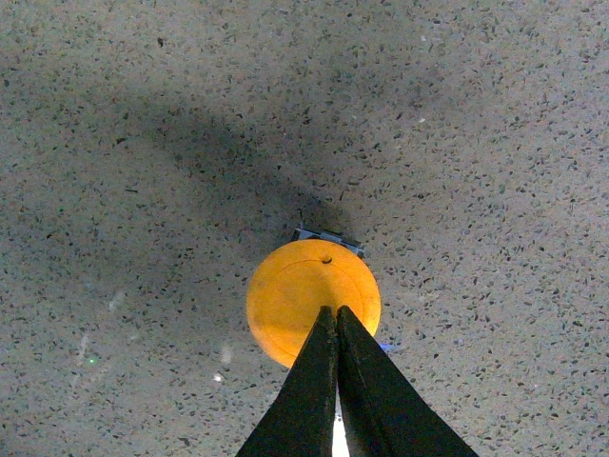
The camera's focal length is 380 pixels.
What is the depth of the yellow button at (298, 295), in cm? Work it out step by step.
Real size ≈ 3.5 cm
Endpoints: (247, 315), (369, 269)
Apparent size = sqrt((369 - 247)^2 + (315 - 269)^2) = 130 px
Depth = focal length * real size / apparent size = 380 * 3.5 / 130 = 10.2 cm
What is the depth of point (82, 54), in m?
0.17
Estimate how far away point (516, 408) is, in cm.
17.0
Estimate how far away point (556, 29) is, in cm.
16.0
